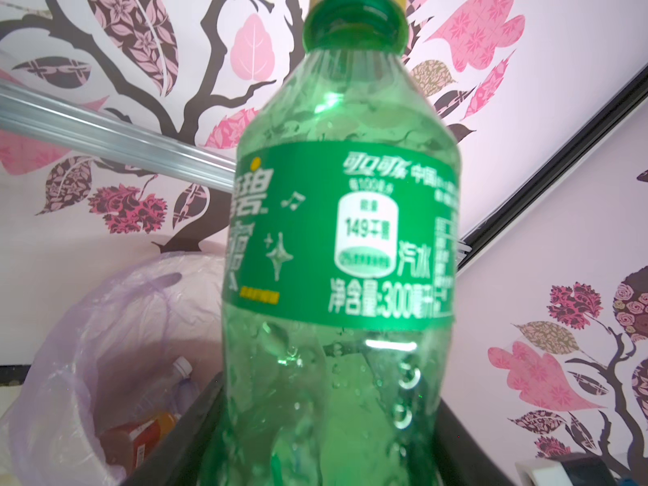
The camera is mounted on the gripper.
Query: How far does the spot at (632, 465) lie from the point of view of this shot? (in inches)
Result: 19.3 inches.
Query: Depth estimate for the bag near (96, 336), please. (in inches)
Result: 9.6 inches.
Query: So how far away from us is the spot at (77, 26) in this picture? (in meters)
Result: 0.212 meters.
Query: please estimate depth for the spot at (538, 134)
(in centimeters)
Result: 53.6 centimeters.
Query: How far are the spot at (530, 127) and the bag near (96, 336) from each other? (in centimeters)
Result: 71.0 centimeters.
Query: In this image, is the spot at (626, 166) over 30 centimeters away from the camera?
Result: Yes.
